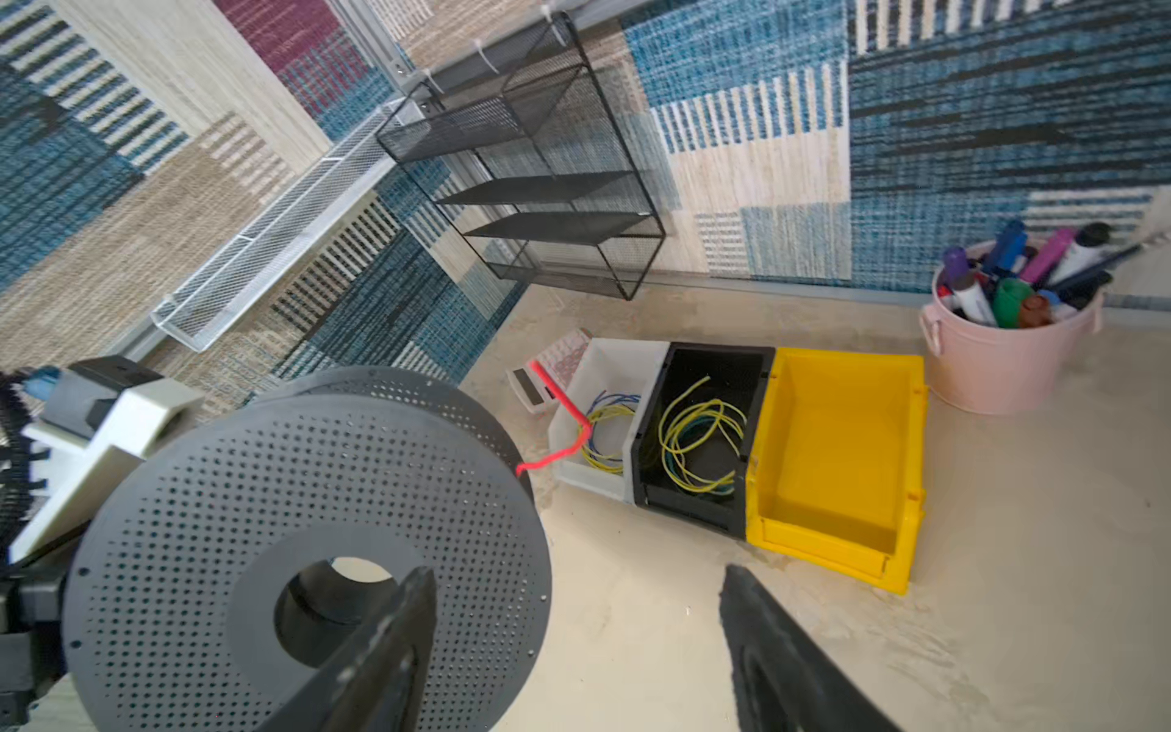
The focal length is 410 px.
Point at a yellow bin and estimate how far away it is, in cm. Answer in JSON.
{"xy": [835, 463], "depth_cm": 41.3}
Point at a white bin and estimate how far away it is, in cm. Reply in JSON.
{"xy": [619, 364], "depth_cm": 57.6}
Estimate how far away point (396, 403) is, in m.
0.182
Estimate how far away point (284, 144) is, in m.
0.617
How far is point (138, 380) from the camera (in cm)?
21.0
